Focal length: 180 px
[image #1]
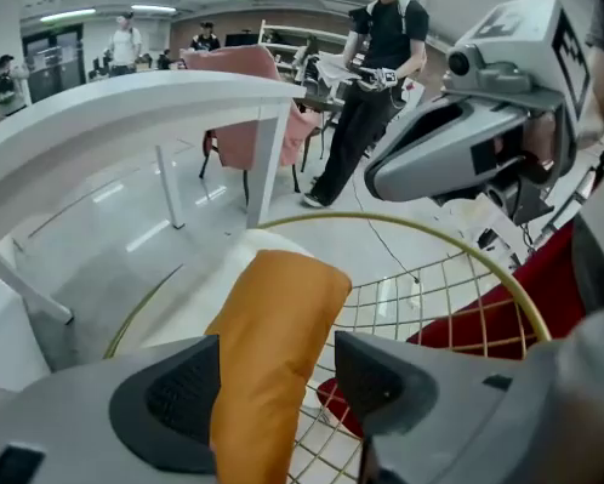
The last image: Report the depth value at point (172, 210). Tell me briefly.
Maybe 0.779 metres.
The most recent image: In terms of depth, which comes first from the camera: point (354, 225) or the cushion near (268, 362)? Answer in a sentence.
The cushion near (268, 362) is closest.
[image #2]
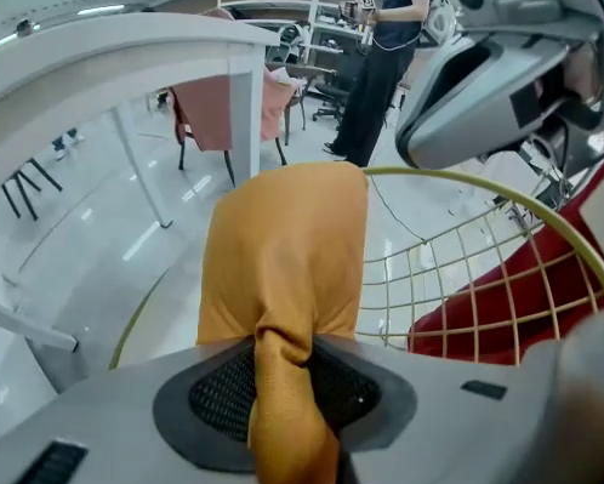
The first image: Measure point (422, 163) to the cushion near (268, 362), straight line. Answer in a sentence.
That's roughly 0.189 metres.
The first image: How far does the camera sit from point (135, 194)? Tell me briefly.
0.936 metres.
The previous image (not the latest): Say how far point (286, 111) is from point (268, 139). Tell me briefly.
Looks like 0.076 metres.
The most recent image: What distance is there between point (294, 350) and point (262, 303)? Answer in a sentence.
My estimate is 0.029 metres.
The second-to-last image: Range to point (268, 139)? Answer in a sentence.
I'd say 0.397 metres.
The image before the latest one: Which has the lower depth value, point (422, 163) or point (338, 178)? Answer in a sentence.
It's point (422, 163).
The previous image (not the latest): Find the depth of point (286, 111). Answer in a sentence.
It's roughly 0.374 metres from the lens.
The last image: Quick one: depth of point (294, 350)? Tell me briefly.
Close to 0.085 metres.
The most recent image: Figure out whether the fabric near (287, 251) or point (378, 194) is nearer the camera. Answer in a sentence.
That would be the fabric near (287, 251).
